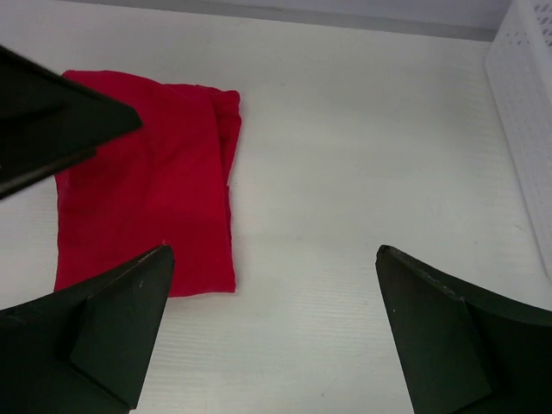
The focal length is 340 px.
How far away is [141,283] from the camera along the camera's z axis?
4.52 inches

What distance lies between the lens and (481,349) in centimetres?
7.2

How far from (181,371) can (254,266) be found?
11.1 cm

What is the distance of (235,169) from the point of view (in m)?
0.353

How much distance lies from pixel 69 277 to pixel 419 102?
39.9 centimetres

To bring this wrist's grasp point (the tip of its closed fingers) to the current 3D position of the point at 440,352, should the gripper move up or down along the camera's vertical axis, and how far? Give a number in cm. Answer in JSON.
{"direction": "down", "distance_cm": 1.9}

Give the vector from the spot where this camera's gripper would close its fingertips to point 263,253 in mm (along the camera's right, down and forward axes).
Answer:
(-9, 25, 181)

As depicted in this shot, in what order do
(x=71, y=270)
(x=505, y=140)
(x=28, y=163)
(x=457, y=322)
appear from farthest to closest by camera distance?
(x=505, y=140)
(x=71, y=270)
(x=28, y=163)
(x=457, y=322)

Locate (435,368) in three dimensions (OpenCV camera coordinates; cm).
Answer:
(4.5, 4.5, 9.3)

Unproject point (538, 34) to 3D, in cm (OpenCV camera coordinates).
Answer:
(23.5, -15.1, 29.7)

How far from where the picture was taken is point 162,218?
300 millimetres

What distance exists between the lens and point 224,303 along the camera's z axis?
31.5 cm

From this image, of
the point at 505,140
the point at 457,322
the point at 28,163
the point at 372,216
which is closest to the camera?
the point at 457,322

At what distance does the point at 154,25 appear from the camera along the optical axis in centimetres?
39.7

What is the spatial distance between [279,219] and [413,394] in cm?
24.0

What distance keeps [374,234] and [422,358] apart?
24.8 cm

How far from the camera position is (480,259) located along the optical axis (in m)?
0.342

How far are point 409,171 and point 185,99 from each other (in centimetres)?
24.2

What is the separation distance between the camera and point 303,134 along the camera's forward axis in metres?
0.369

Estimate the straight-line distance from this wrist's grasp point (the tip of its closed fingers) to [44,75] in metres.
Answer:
0.131

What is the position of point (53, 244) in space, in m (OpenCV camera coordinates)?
(-0.209, 0.037, 0.319)

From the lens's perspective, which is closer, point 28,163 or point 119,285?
point 119,285

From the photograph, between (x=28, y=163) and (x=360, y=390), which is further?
(x=360, y=390)

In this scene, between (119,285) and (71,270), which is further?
(71,270)

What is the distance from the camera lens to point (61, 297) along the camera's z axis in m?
0.087

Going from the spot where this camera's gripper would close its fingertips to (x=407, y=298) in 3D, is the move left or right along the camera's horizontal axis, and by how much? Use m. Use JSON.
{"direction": "right", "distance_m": 0.045}

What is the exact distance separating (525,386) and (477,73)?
1.458 ft
